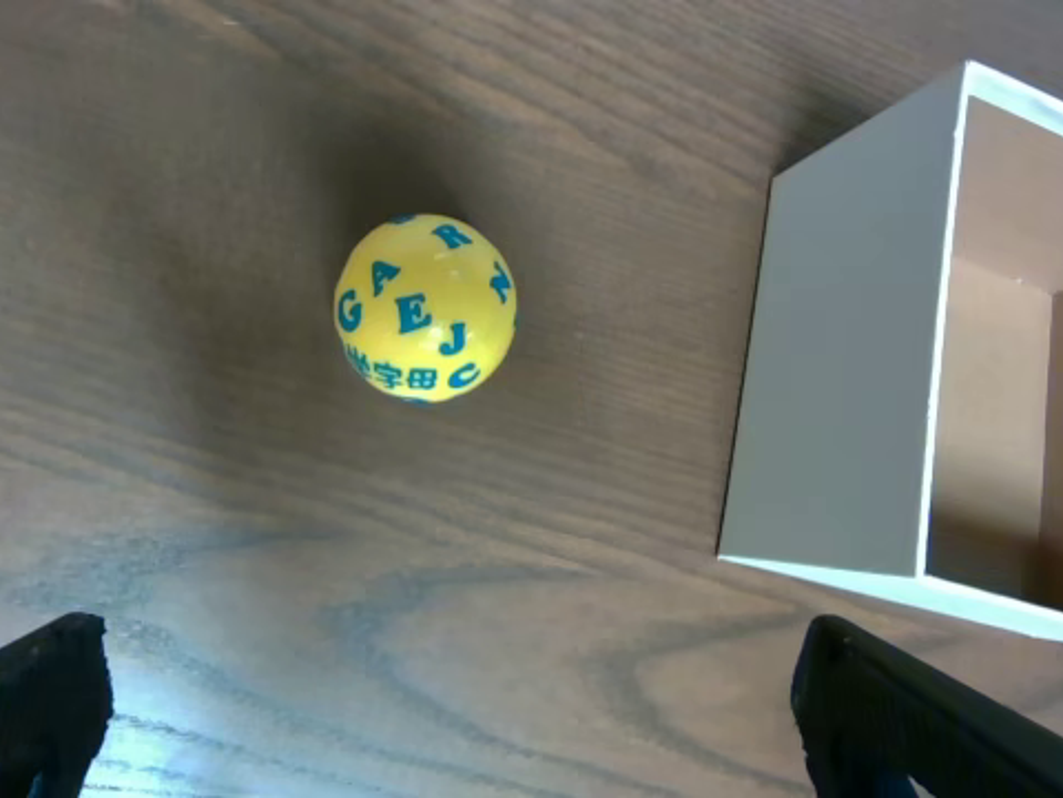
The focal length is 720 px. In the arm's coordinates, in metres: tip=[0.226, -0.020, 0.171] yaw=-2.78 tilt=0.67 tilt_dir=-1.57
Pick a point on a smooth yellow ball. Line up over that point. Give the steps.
Smooth yellow ball: at (424, 298)
Spot straight below the gripper: (303, 566)
Offset right in the image ≈ 0.028 m
Offset up in the image ≈ 0.088 m
Image right, in the arm's axes = (cos(yaw), sin(yaw)) = (cos(-2.78), sin(-2.78)) = (-0.935, -0.354)
Image up, in the arm's axes = (-sin(yaw), cos(yaw)) = (0.354, -0.935)
Move = offset right × image right + offset up × image up = 0.028 × (-0.935, -0.354) + 0.088 × (0.354, -0.935) = (0.005, -0.092) m
New position = tip + move = (0.226, -0.020) + (0.005, -0.092) = (0.231, -0.112) m
Distance to move = √(0.005² + (-0.092)²) = 0.092 m
Lined up already (within 0.02 m)? 0.092 ≥ 0.02, so no
